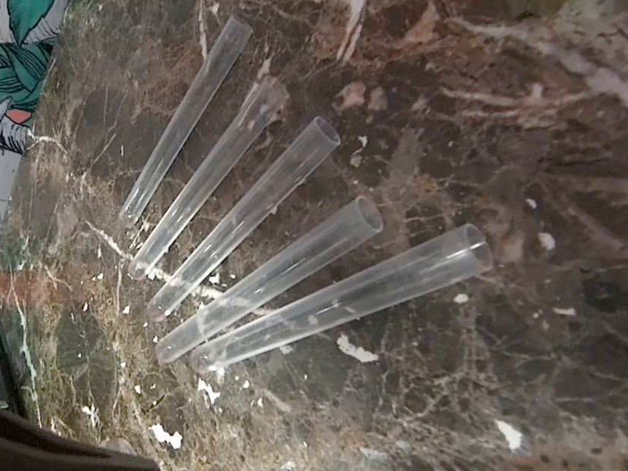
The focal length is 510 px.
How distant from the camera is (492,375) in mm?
178

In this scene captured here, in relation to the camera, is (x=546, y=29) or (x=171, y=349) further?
(x=171, y=349)

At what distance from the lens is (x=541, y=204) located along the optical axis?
18.1 cm

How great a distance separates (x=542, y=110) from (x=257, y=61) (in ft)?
0.503

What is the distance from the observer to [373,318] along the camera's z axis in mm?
208

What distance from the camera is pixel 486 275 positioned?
0.185 m

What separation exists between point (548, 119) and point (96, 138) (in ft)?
1.171

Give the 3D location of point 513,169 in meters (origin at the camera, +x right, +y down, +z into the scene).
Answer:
(0.060, -0.019, 0.189)

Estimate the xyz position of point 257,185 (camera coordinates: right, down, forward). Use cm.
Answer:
(-3.0, -2.2, 25.1)

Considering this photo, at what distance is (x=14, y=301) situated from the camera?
1.650ft

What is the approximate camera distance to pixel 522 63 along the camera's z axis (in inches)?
7.67

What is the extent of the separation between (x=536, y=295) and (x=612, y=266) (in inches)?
0.76

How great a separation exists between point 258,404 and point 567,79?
162mm

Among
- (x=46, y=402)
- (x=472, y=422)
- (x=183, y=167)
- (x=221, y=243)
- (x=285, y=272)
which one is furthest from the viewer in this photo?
(x=46, y=402)

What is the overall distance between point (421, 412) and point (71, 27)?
54.1cm

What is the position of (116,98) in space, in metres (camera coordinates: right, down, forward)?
(-0.168, -0.109, 0.411)

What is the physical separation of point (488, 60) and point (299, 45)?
100mm

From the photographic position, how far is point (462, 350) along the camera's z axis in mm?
185

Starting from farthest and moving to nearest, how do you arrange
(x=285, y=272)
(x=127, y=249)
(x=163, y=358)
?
1. (x=127, y=249)
2. (x=163, y=358)
3. (x=285, y=272)

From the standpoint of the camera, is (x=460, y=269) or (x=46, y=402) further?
(x=46, y=402)

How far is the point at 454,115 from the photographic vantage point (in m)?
0.206

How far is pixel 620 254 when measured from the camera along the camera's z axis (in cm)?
16.6

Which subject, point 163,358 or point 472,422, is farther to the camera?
point 163,358
